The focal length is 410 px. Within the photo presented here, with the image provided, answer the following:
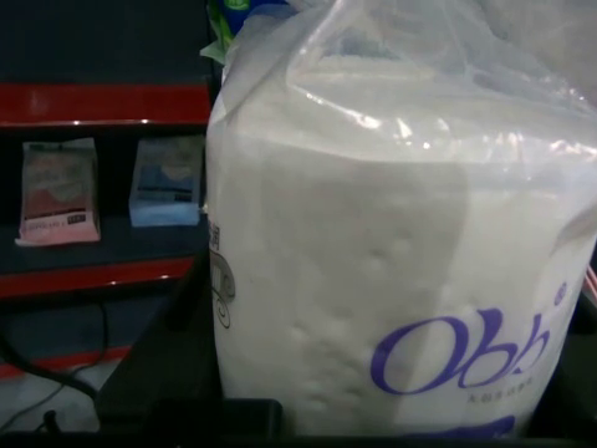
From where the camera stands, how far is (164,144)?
2.678 feet

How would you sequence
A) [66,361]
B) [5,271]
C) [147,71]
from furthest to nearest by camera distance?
1. [66,361]
2. [5,271]
3. [147,71]

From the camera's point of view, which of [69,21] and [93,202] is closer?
[69,21]

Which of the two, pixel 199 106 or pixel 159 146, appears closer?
pixel 199 106

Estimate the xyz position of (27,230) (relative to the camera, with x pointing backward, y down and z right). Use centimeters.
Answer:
(-71.5, 1.2, -44.6)

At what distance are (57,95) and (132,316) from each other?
77.0cm

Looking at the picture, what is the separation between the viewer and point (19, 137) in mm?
800

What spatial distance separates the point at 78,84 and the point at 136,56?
0.199ft

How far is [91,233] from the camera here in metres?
0.732

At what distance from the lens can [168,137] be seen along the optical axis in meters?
0.821

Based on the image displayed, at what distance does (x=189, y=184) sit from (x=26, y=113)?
385 millimetres

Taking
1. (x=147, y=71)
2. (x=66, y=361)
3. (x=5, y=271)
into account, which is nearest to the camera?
(x=147, y=71)

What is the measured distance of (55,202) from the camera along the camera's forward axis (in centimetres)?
73.8

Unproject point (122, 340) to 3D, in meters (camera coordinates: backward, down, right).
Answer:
(-1.038, 0.286, -0.429)

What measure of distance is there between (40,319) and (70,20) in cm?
83.9

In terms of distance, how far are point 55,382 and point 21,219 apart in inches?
20.64

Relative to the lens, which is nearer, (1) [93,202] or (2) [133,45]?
(2) [133,45]

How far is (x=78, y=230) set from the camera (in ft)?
2.383

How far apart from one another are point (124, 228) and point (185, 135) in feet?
0.707

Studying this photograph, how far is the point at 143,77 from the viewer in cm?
40.8

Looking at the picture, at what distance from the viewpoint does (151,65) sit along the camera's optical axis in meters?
0.418

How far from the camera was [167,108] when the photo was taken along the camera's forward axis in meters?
0.422

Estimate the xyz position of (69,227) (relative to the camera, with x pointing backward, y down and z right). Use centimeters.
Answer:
(-72.2, 0.6, -38.5)
